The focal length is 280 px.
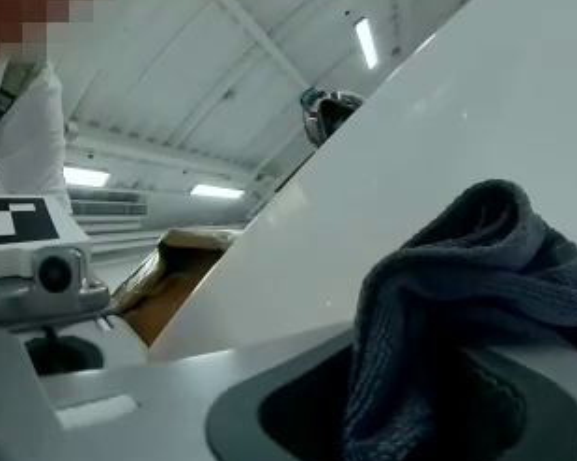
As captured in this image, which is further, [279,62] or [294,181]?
[279,62]

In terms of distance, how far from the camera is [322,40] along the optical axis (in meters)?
3.229

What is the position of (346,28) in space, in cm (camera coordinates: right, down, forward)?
(58.0, -268.6, 321.1)

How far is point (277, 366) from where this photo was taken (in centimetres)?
8.3

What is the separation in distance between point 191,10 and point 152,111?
44.37 inches

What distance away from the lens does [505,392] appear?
2.25 inches

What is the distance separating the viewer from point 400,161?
0.555 ft

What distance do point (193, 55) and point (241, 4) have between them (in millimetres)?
668

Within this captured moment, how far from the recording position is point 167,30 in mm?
2215

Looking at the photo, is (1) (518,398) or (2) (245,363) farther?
(2) (245,363)

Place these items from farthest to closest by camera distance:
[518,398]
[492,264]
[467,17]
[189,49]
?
[189,49] → [467,17] → [492,264] → [518,398]

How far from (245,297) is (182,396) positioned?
0.456 ft

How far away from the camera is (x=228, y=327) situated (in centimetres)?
21.1

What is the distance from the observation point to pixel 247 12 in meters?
2.347

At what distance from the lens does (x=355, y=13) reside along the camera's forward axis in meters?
3.015

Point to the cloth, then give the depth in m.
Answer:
[492,273], 0.073 m

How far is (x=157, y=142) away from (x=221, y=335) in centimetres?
365.2

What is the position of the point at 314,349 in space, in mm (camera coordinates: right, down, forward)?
(6, 38, 89)
